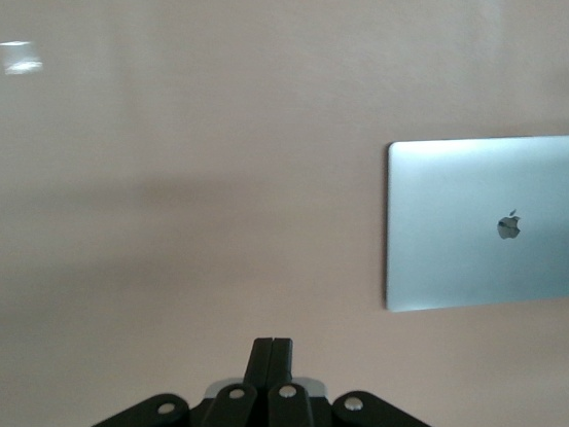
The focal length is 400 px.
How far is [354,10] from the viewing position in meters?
0.41

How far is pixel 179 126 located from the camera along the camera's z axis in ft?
1.41

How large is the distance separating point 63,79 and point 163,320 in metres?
0.28

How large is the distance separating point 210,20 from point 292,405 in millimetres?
396

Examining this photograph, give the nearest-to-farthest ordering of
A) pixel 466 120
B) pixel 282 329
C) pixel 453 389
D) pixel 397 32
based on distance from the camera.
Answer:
1. pixel 397 32
2. pixel 466 120
3. pixel 282 329
4. pixel 453 389

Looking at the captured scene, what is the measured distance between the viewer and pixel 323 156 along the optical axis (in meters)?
0.45

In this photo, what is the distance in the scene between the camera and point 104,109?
0.42m

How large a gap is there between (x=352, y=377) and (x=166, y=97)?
412 millimetres

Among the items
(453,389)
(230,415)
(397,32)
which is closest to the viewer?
(230,415)

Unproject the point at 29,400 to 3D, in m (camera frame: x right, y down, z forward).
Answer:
(-0.309, 0.227, 0.493)

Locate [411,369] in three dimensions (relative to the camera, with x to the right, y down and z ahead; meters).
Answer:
(0.169, 0.209, 0.526)

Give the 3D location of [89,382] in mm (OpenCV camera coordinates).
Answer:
(-239, 206, 494)

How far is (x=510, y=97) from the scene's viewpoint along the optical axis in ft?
1.47

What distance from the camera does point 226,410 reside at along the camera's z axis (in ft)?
0.36

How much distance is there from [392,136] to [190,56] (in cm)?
23.5

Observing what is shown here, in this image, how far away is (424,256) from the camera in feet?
1.58

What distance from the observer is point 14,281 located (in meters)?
0.46

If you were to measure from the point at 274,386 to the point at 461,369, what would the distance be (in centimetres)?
50.3

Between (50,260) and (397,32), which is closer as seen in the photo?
(397,32)

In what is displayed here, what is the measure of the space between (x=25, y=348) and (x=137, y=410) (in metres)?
0.46

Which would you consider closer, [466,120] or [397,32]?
[397,32]

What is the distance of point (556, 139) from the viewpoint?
1.504ft

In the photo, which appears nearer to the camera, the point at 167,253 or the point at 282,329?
the point at 167,253
